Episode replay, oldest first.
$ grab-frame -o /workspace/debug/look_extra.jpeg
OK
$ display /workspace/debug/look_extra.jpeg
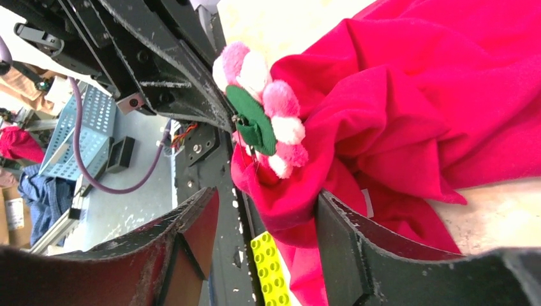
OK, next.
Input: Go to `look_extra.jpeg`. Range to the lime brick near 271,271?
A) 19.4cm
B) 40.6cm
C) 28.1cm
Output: C
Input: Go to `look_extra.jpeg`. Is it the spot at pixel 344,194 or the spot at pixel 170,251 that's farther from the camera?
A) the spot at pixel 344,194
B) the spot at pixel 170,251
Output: A
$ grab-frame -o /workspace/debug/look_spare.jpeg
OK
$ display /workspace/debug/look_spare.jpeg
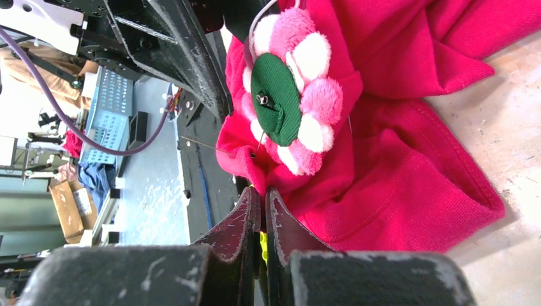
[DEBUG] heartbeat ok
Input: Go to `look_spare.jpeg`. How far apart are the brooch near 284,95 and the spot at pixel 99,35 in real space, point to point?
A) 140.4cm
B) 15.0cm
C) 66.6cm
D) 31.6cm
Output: D
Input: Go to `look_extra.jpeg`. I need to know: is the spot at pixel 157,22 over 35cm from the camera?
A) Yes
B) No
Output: B
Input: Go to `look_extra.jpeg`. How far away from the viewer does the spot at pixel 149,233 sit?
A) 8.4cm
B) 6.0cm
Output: A
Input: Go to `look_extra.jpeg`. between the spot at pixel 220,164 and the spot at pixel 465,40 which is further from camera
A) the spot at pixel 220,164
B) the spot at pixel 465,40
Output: A
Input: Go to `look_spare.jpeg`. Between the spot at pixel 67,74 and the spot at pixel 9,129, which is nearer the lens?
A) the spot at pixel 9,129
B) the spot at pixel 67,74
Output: B
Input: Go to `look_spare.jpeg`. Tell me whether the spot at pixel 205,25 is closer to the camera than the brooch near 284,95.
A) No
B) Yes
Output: A
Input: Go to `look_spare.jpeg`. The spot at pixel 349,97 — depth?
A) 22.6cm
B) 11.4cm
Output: B
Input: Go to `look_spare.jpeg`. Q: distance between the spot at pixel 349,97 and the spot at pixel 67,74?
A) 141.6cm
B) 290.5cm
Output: A
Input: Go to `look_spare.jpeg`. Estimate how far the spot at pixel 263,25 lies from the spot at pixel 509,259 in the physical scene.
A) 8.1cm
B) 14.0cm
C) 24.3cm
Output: B
